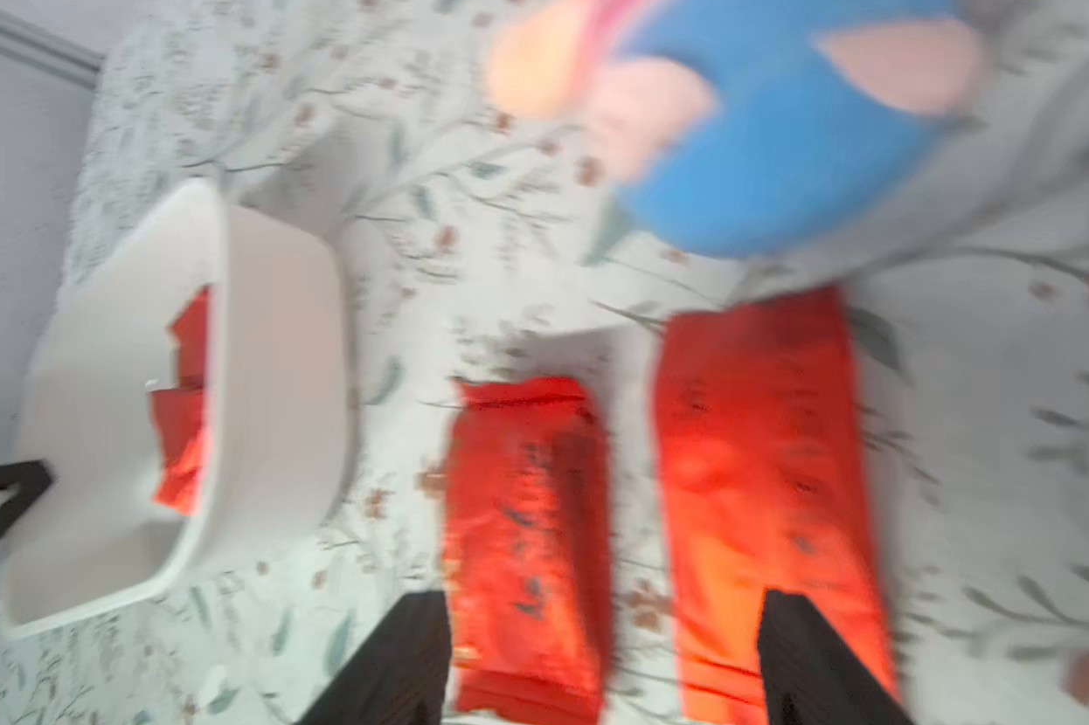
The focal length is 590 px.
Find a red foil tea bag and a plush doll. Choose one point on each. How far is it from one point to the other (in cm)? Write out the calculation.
Red foil tea bag: at (757, 413), depth: about 15.1 cm
Plush doll: at (757, 46), depth: about 11.3 cm
Offset in the image plane: about 7.3 cm
Depth offset = 15.1 - 11.3 = 3.8 cm
Total distance = sqrt(offset in the image plane^2 + depth offset^2) = sqrt(7.3^2 + 3.8^2) = 8.2 cm
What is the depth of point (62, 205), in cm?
67.0
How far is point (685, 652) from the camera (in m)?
0.16
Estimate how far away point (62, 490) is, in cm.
35.0
